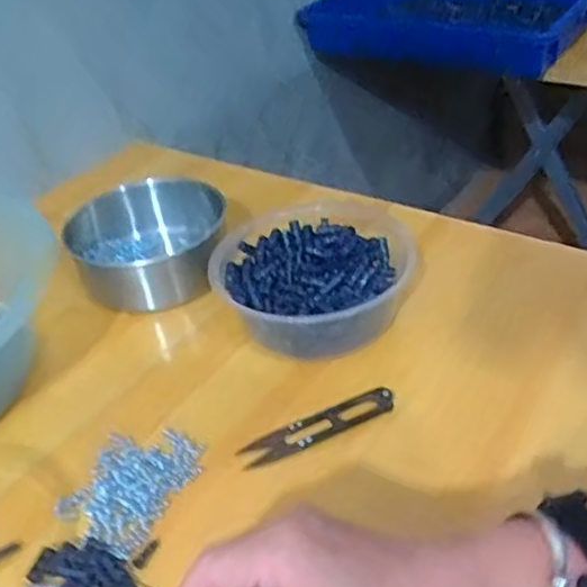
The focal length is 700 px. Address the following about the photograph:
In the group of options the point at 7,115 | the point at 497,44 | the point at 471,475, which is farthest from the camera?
the point at 497,44

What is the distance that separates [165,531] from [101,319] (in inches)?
7.84

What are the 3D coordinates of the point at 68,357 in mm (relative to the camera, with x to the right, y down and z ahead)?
(-162, 46, 508)

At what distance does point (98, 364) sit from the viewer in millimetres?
494

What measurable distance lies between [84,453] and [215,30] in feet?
1.915

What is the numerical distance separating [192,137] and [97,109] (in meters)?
0.158

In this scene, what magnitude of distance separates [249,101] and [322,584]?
778mm

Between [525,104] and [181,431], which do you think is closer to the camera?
[181,431]

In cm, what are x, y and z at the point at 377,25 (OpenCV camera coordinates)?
(10.5, -33.5, 88.2)

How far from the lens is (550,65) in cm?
76.6

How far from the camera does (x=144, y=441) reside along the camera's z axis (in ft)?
1.436

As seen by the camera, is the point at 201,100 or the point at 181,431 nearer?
the point at 181,431

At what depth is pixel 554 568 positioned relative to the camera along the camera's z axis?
261 millimetres

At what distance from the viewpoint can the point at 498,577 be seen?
0.862ft

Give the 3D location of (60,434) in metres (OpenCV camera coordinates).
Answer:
(-0.148, 0.090, 0.448)

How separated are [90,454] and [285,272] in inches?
7.00

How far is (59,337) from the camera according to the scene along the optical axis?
0.524 m

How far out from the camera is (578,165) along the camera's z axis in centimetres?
113.5

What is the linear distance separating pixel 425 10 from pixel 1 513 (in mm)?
705

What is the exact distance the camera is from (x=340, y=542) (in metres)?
0.264

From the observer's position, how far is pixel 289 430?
0.431m

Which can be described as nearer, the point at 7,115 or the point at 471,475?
the point at 471,475

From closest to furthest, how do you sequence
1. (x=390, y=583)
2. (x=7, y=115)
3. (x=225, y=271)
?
(x=390, y=583) → (x=225, y=271) → (x=7, y=115)
